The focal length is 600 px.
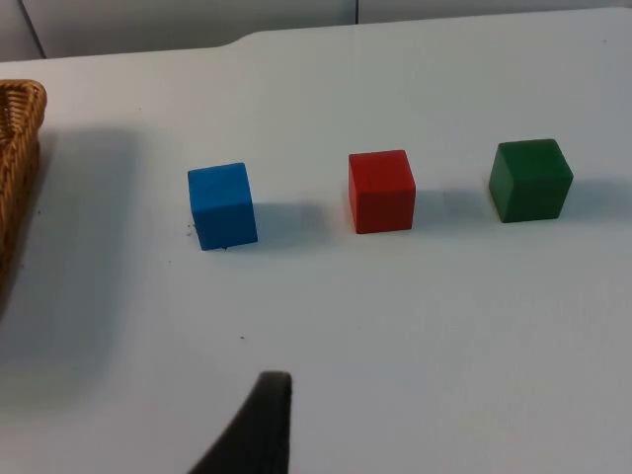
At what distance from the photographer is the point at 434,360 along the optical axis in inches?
17.43

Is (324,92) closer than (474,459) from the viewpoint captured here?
No

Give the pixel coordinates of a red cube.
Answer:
[381,190]

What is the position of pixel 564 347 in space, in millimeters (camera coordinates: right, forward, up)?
(183, 446, -68)

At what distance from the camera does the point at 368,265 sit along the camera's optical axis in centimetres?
50.6

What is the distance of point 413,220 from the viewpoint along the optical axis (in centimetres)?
53.6

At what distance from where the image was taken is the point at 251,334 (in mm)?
466

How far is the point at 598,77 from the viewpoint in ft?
2.193

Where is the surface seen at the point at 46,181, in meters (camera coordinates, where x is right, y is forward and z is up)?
(-0.261, 0.591, 0.071)

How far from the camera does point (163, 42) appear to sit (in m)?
0.810

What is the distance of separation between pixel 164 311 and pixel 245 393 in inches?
4.03

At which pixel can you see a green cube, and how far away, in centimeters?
(531,180), 48.4 centimeters

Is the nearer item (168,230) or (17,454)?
(17,454)

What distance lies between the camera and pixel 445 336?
45.6cm

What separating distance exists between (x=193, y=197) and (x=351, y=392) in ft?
0.661

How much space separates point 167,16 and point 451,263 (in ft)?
1.705

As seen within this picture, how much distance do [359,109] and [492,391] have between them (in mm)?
348

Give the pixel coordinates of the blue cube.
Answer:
(222, 205)

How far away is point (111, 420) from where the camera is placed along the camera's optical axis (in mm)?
424

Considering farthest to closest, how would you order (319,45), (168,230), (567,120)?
1. (319,45)
2. (567,120)
3. (168,230)
